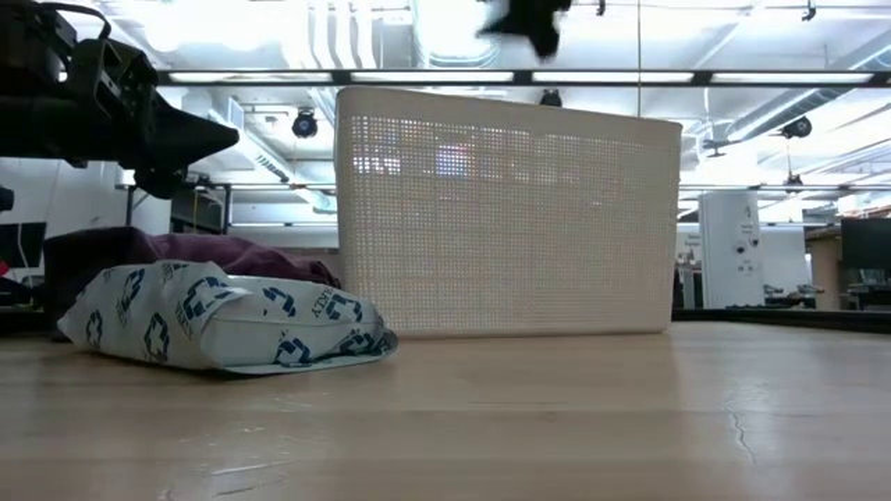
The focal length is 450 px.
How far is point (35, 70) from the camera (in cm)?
40.3
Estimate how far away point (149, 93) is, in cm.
39.6
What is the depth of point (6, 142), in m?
0.38
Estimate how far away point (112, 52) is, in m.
0.35
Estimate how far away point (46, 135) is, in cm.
38.0
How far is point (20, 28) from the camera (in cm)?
38.8
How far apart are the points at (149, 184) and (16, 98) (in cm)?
11.8
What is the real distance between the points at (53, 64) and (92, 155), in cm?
9.2
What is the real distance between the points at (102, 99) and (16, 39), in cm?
11.1
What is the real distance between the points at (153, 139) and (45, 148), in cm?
9.0
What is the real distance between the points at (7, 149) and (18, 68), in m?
0.07
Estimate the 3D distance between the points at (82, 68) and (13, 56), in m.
0.12
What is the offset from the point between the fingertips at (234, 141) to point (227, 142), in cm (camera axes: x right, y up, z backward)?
-0.3, -0.3, 0.7
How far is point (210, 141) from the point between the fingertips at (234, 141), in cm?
2.1
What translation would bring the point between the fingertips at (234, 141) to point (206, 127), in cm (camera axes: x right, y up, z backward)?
-2.0, 1.0, 1.3
